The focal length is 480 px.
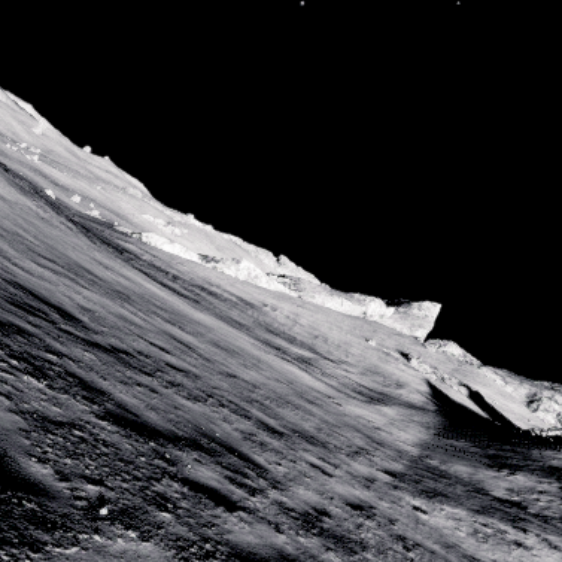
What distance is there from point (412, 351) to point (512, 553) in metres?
33.6

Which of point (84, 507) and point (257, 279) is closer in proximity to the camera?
point (84, 507)

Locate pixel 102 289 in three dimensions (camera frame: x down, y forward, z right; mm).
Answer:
(288, 12426, -4383)

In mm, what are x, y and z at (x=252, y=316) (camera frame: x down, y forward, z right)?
(2142, 27186, -1465)

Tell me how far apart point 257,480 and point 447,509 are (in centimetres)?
645

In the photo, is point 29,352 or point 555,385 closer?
point 29,352

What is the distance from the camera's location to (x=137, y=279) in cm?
1742

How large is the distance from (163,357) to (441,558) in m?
6.15

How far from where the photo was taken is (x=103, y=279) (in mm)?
14003

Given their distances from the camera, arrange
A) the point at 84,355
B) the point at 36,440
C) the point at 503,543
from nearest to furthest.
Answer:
the point at 36,440 < the point at 84,355 < the point at 503,543

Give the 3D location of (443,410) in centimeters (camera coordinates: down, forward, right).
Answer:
(806, 2804, 1006)

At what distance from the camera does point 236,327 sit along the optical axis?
69.4 feet

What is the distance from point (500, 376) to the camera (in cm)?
4712

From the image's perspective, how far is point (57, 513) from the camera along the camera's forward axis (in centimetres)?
287

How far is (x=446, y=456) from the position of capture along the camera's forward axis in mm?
16016

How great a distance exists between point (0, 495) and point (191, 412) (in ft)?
14.8

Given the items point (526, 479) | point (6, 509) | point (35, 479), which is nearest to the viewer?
point (6, 509)

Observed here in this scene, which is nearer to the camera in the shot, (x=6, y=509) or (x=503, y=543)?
(x=6, y=509)

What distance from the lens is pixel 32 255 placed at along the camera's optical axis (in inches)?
446

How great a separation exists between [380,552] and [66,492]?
4614 mm

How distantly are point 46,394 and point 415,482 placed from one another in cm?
967

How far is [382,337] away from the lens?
4198 centimetres

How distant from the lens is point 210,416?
752 centimetres
